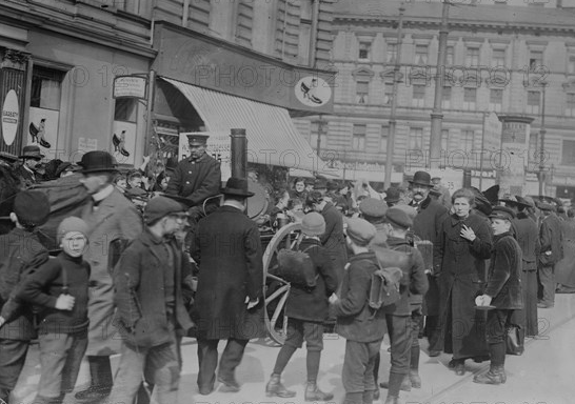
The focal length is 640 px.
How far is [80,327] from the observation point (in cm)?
421

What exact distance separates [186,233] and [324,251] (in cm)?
135

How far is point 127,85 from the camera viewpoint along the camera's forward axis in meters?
8.45

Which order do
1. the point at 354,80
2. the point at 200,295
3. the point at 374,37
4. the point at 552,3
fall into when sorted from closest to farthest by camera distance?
1. the point at 200,295
2. the point at 552,3
3. the point at 374,37
4. the point at 354,80

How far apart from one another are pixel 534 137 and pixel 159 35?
24.6 meters

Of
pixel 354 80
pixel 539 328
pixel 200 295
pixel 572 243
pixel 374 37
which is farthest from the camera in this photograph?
pixel 354 80

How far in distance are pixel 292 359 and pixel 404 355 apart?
71.4 inches

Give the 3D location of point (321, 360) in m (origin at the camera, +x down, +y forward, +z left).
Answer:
(1.60, 6.51, -0.35)

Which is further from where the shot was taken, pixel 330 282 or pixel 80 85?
pixel 80 85

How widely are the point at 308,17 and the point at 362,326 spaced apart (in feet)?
52.3

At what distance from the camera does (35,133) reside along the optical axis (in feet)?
34.7

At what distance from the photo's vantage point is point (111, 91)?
10161 millimetres

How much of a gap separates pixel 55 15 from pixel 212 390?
795cm

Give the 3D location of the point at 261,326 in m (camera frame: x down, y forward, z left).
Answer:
(1.06, 5.47, 0.22)

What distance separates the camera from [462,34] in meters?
24.8

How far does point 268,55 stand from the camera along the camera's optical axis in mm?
17051

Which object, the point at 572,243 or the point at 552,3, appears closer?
the point at 552,3

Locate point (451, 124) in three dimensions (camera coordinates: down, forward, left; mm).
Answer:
(-3928, 32518, -8311)

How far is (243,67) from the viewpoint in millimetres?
16046

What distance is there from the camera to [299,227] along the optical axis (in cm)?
700

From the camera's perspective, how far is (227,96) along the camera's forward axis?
607 inches

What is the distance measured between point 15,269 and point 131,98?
5664 millimetres

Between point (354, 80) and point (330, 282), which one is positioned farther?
point (354, 80)
